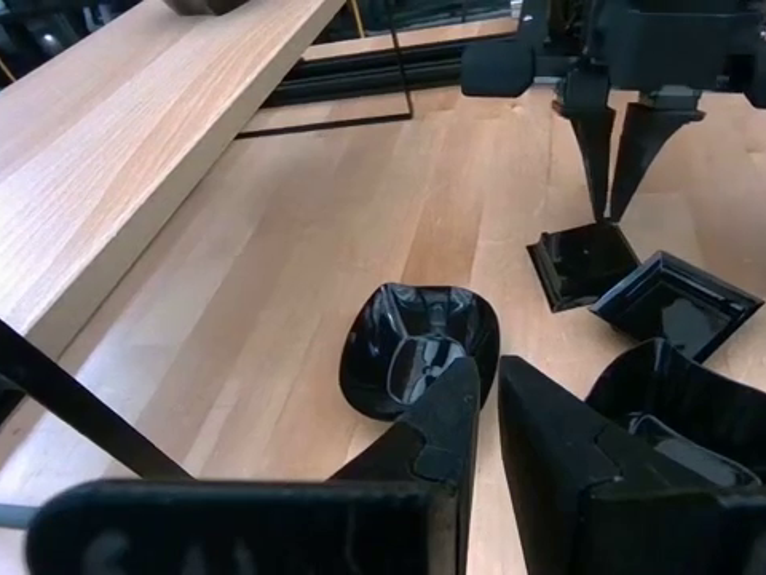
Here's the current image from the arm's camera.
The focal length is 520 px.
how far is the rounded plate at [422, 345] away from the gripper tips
The fingertips are 6.6 in from the rounded plate at [422, 345].
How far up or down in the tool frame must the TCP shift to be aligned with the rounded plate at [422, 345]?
The up/down offset of the rounded plate at [422, 345] from the tool axis, in the gripper's frame, is 2.6 in down.
